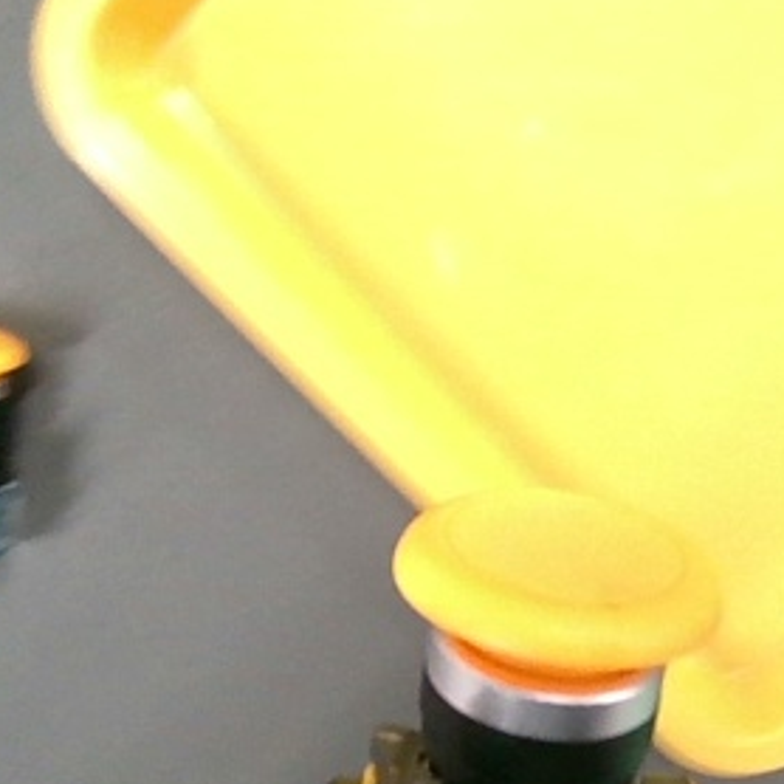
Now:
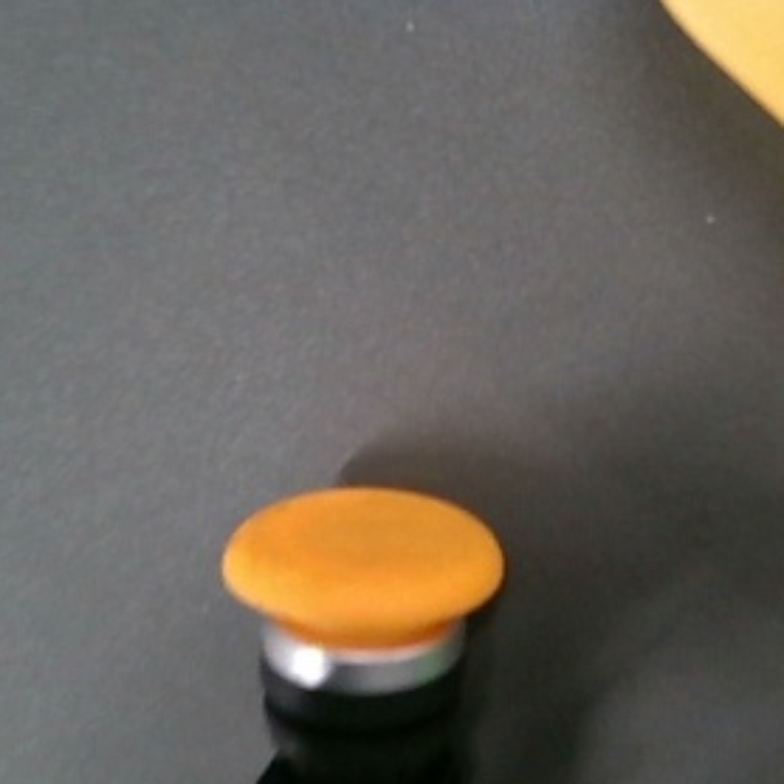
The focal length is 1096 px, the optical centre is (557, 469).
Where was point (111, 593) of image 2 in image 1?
out of view
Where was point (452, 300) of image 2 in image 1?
[15, 240]
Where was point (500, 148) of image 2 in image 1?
[38, 173]
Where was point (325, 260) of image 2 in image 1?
out of view
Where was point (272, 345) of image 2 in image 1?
out of view
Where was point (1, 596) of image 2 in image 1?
out of view
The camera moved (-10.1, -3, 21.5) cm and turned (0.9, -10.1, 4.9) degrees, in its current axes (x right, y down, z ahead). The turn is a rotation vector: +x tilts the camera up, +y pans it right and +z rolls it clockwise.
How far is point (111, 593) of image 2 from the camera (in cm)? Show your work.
In image 1: out of view, so can't triangulate
Depth ≈ 18.7 cm
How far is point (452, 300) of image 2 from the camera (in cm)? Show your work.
In image 1: (15, 240)
Lens distortion: small
Without the rotation = (15, 240) rotated by (-0.9, 10.1, -4.9) degrees = (224, 309)
Parallax in x = 224 − 452 = -228 px
Pixels from centre = 224 − 557 = -333 px
Depth = (focal length × move right − pixels from centre × move ahead) ÷ parallax = (1096 × (-10.1) − (-333) × 21.5) ÷ (-228) = (-11069.6 − (-7159.5)) ÷ (-228) = -3910.1 ÷ (-228) = 17.1 cm
